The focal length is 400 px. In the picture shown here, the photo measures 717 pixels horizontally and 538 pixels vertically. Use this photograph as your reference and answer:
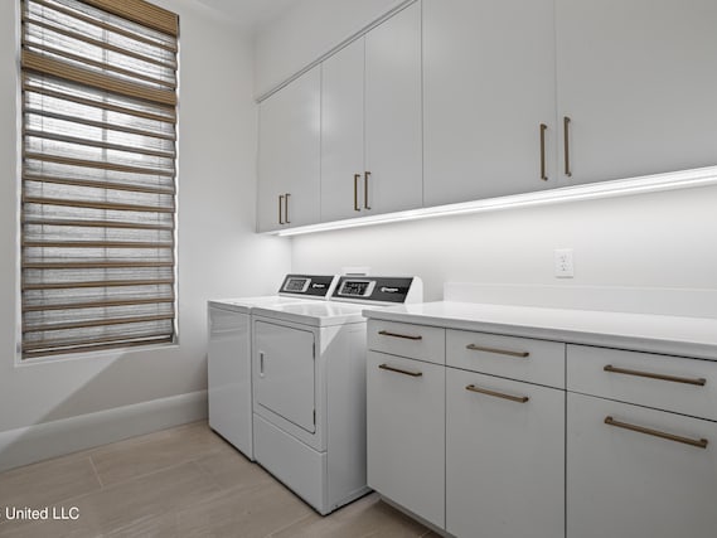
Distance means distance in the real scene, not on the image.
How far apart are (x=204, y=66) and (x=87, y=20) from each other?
2.26 feet

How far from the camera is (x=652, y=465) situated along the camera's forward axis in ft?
3.13

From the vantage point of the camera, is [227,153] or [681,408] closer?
[681,408]

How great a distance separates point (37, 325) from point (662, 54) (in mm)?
3105

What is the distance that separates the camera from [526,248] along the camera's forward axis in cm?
182

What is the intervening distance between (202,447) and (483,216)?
2095 millimetres

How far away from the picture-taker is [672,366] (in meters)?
0.93

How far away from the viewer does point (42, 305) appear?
231cm

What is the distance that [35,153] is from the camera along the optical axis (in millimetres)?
2286

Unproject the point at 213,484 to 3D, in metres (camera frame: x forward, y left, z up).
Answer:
(1.98, 0.71, -1.06)

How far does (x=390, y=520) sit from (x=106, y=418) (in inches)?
73.1

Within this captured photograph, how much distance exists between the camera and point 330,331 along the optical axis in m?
1.72

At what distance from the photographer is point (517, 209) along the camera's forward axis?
1850mm

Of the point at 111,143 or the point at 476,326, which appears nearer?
the point at 476,326

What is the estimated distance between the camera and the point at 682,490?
0.91m

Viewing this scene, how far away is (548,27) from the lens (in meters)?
1.40

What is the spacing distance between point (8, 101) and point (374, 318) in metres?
2.29

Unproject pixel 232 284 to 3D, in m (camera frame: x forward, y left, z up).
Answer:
(3.03, 0.95, -0.11)

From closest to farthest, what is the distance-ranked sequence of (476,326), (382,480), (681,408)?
1. (681,408)
2. (476,326)
3. (382,480)

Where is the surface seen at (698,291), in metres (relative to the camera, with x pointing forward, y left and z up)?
(1.33, -1.18, -0.08)

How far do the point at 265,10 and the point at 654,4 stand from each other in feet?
8.11

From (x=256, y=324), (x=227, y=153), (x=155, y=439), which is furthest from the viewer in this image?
(x=227, y=153)

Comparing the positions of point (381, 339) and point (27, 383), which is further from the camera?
point (27, 383)
